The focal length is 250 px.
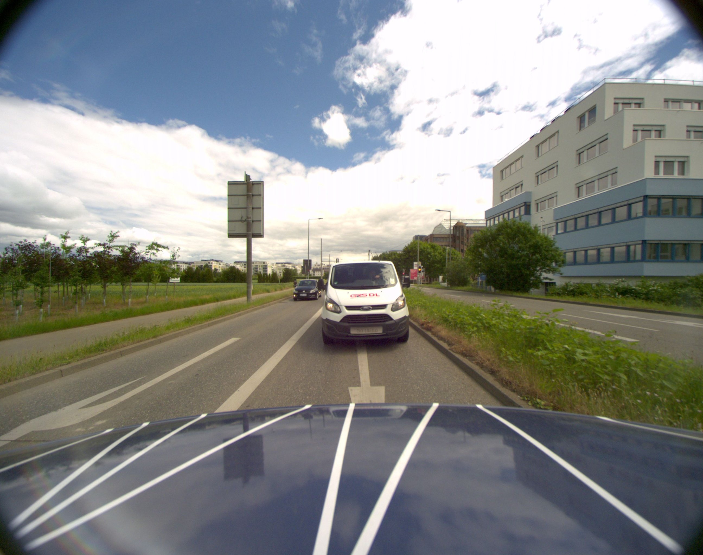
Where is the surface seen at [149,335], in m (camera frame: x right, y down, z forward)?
(-5.58, 1.53, 6.78)

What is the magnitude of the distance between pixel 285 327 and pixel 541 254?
18.4 meters

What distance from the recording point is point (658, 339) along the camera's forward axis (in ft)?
20.4

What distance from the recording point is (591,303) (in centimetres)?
1225

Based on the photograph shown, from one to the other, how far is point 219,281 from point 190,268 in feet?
28.8

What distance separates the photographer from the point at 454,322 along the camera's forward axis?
6.17 m

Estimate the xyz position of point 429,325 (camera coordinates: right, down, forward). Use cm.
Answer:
(194, 114, 626)

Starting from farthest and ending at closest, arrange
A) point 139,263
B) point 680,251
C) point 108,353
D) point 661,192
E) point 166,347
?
point 680,251 → point 661,192 → point 139,263 → point 166,347 → point 108,353

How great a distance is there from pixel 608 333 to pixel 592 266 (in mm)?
24575

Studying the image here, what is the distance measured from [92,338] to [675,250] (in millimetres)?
42651

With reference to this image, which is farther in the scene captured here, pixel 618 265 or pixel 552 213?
pixel 552 213

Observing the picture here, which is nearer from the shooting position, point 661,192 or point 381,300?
point 381,300

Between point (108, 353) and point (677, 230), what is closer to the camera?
point (108, 353)

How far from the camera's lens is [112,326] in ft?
37.9

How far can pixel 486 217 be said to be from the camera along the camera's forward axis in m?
43.9

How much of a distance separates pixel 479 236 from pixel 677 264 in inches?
636

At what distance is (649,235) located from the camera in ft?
66.2

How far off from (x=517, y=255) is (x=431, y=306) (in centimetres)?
1428

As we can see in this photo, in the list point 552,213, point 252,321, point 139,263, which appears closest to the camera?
point 252,321

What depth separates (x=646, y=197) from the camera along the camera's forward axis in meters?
20.3

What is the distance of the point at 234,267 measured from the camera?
7281cm

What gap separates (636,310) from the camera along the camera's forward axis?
10.2 metres

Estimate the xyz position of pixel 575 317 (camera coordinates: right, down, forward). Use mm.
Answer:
(8524, 1425, 9435)
